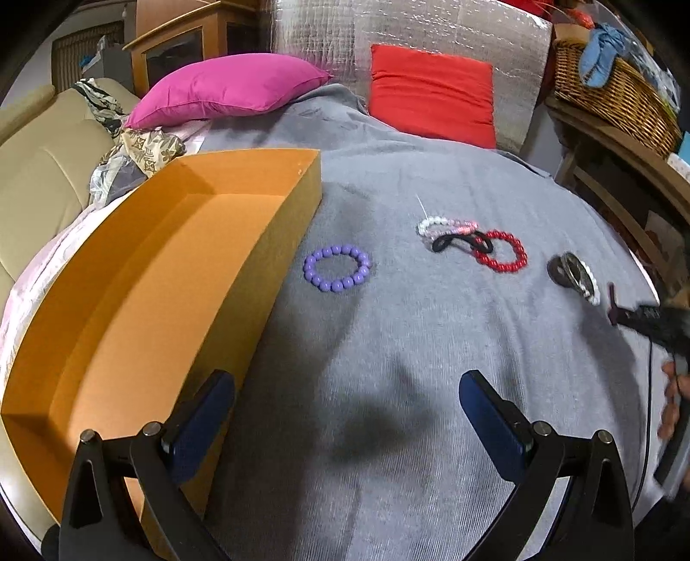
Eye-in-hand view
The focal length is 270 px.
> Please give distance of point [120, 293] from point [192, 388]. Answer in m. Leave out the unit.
0.18
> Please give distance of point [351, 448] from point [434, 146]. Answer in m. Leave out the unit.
0.54
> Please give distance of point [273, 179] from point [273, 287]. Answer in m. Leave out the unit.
0.16
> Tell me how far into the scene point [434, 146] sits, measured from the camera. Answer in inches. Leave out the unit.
18
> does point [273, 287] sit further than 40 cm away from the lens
no
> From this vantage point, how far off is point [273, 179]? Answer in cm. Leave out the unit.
27
